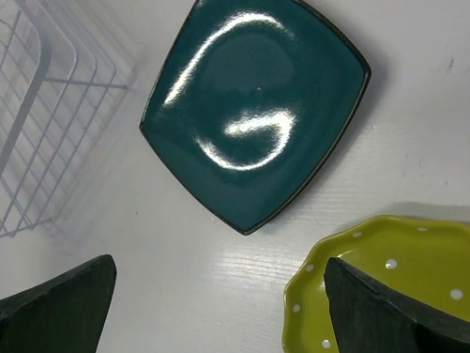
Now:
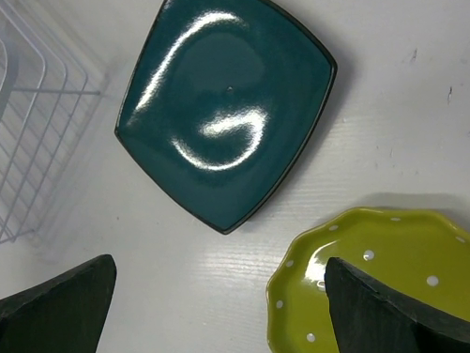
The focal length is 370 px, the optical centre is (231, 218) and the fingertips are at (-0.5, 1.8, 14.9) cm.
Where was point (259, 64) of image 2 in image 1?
[289, 66]
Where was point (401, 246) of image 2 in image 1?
[425, 257]
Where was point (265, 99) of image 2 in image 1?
[293, 101]
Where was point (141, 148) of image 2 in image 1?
[165, 145]
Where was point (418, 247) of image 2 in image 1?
[443, 259]
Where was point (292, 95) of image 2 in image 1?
[322, 99]
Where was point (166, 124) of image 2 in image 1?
[192, 122]
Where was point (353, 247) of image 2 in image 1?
[375, 255]
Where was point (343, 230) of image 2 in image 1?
[366, 237]
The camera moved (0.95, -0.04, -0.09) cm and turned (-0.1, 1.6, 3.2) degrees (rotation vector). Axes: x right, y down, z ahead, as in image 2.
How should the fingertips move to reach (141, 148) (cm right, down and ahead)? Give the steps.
In image 1: (165, 145)
Lens distortion: small
With the camera's turn undone = (165, 145) rotated by (0.1, -1.6, -3.2) degrees = (150, 148)
Parallax in x = 150 - 141 = 9 px, too small to triangulate
Estimated depth ≈ 36.4 cm
Right of the camera = (x - centre x) · depth / focal length = (141 - 231) · 36.4 / 370 = -8.9 cm
Down from the camera = (y - centre y) · depth / focal length = (148 - 218) · 36.4 / 370 = -6.9 cm
From the fingertips = (right, down, depth) - fingertips = (-8.9, -6.9, 36.4) - (-0.5, 1.8, 14.9) = (-8.4, -8.7, 21.5) cm
Would the fingertips close on that exact spot? no
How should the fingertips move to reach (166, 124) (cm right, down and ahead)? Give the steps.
In image 1: (192, 122)
Lens distortion: small
With the camera's turn undone = (192, 122) rotated by (0.1, -1.6, -3.2) degrees = (176, 124)
Parallax in x = 176 - 166 = 10 px
Pixels from centre = 176 - 231 = -55 px
Depth = (focal length · move right - pixels from centre · move ahead) / parallax = (370 · 0.95 - (-55) · (-0.09)) / 10 = (351.5 - 4.95) / 10 = 346.55 / 10 = 34.7 cm
Right of the camera = (x - centre x) · depth / focal length = (166 - 231) · 34.7 / 370 = -6.1 cm
Down from the camera = (y - centre y) · depth / focal length = (124 - 218) · 34.7 / 370 = -8.8 cm
From the fingertips = (right, down, depth) - fingertips = (-6.1, -8.8, 34.7) - (-0.5, 1.8, 14.9) = (-5.6, -10.6, 19.8) cm
Would the fingertips close on that exact spot? no
